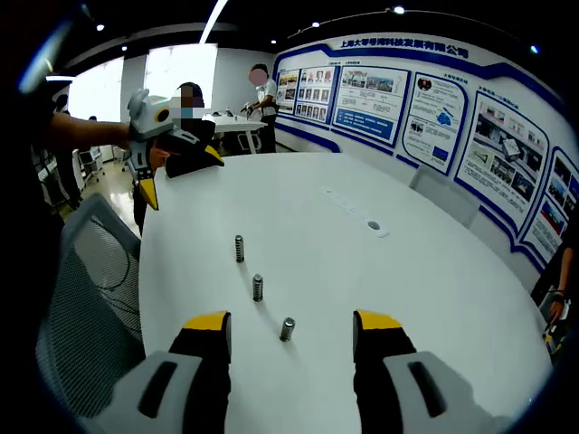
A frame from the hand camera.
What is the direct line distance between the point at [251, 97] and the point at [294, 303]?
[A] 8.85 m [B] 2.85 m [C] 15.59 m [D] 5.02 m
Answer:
D
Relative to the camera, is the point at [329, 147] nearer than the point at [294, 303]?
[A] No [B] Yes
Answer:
A
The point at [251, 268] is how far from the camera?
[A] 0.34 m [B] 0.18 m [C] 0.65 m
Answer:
A
